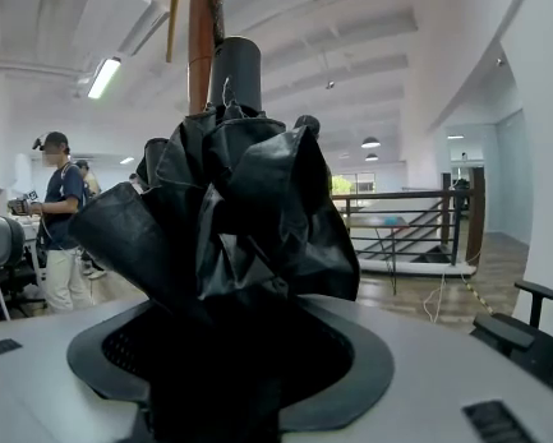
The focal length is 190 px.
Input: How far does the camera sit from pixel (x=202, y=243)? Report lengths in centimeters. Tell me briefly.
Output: Pixel (x=202, y=243) has a depth from the camera of 7.1 centimeters.
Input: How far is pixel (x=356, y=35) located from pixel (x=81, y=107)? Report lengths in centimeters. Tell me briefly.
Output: A string stretched from pixel (x=356, y=35) to pixel (x=81, y=107) would measure 503.8 centimeters.
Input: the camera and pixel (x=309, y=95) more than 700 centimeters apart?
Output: no
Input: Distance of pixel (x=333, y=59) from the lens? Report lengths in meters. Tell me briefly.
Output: Looking through the camera, pixel (x=333, y=59) is about 2.688 meters away.
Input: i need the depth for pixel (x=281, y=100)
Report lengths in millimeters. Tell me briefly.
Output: The distance between the lens and pixel (x=281, y=100) is 3913 millimeters.
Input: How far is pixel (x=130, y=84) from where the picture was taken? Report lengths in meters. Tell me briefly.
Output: The camera sees pixel (x=130, y=84) at a depth of 2.294 meters.
